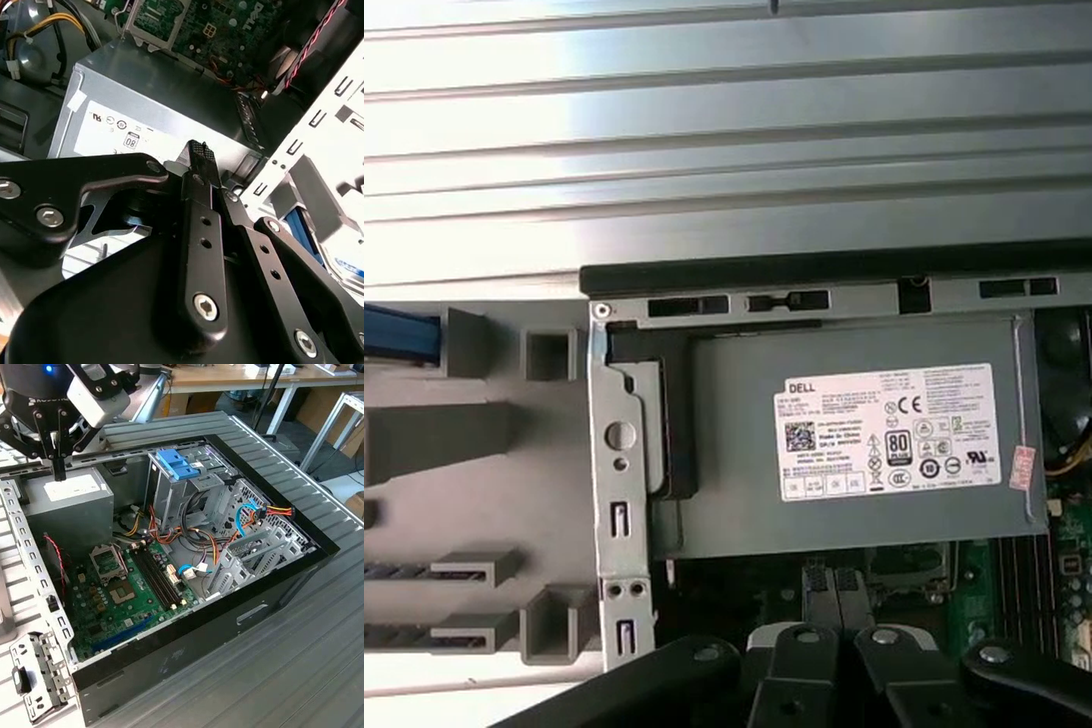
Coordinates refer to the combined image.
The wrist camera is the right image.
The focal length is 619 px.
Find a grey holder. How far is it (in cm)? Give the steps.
Position in the image: (448, 449)
Edge pixels: (404, 408), (408, 475)
Size in the image = √((408 - 404)² + (475 - 408)²) = 67 px
True size ≈ 2.9 cm
Distance from the camera = focal length × true size / size in the image = 619 × 2.9 / 67 = 26.8 cm
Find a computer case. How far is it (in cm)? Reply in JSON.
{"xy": [621, 449], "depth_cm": 20.1}
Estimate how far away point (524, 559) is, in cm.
36.3
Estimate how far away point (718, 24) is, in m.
0.382
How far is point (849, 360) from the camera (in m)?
0.217
